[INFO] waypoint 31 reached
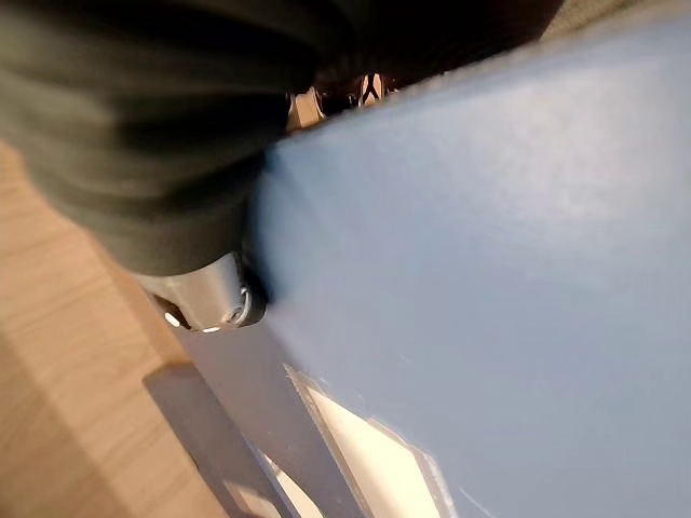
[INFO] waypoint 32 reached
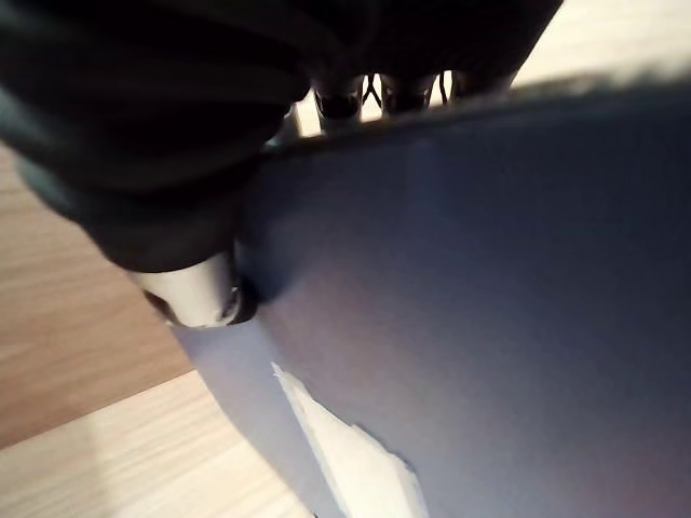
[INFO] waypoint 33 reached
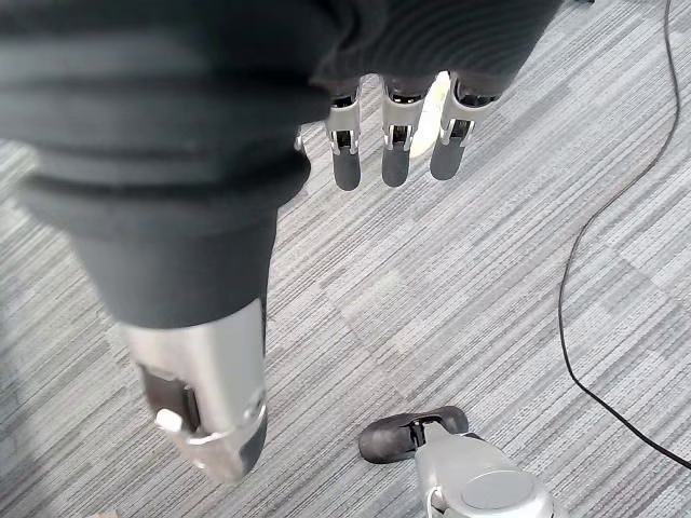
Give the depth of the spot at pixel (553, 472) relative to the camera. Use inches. About 20.0in
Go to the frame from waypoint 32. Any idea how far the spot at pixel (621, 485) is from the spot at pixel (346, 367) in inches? About 2.3in
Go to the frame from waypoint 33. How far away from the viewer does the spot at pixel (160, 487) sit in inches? About 23.9in
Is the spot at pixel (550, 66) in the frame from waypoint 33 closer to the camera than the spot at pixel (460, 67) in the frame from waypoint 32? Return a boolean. False
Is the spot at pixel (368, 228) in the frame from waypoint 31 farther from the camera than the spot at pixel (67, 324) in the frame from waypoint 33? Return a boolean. False
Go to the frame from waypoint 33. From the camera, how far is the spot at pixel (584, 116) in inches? About 24.9in
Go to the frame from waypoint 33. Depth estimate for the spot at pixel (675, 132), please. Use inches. About 23.4in
